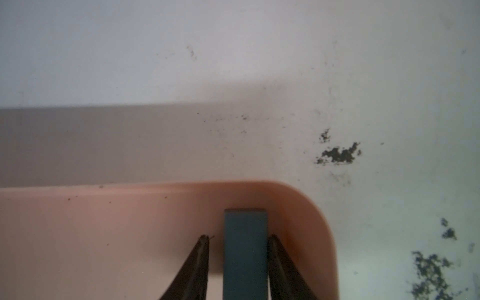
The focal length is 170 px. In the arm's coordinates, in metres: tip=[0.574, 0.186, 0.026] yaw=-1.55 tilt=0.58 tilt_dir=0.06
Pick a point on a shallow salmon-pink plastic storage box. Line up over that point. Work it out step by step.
Shallow salmon-pink plastic storage box: pixel (94, 242)
Going straight down, the gripper lands at: (239, 244)
Error right in the image ≈ -0.087 m
Error up in the image ≈ -0.002 m
Image right, in the arm's axes = (cos(yaw), sin(yaw)) = (cos(-1.55), sin(-1.55)) = (0.021, -1.000)
Image up, in the arm's axes = (-sin(yaw), cos(yaw)) = (1.000, 0.021)
Move = error right * image right + error up * image up = -0.087 * (0.021, -1.000) + (-0.002) * (1.000, 0.021) = (-0.004, 0.087) m
Target = tip + move = (0.574, 0.186) + (-0.004, 0.087) = (0.570, 0.273) m
Distance to move = sqrt((-0.004)^2 + 0.087^2) = 0.087 m
Already lined up (within 0.02 m)? 0.087 >= 0.02, so no
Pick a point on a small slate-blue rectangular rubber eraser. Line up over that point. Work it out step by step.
Small slate-blue rectangular rubber eraser: pixel (245, 234)
Going straight down, the gripper lands at: (239, 244)
Error right in the image ≈ 0.004 m
Error up in the image ≈ 0.006 m
Image right, in the arm's axes = (cos(yaw), sin(yaw)) = (cos(-1.55), sin(-1.55)) = (0.021, -1.000)
Image up, in the arm's axes = (-sin(yaw), cos(yaw)) = (1.000, 0.021)
Move = error right * image right + error up * image up = 0.004 * (0.021, -1.000) + 0.006 * (1.000, 0.021) = (0.006, -0.004) m
Target = tip + move = (0.574, 0.186) + (0.006, -0.004) = (0.580, 0.182) m
Distance to move = sqrt(0.006^2 + (-0.004)^2) = 0.007 m
Already lined up (within 0.02 m)? 0.007 < 0.02, so yes
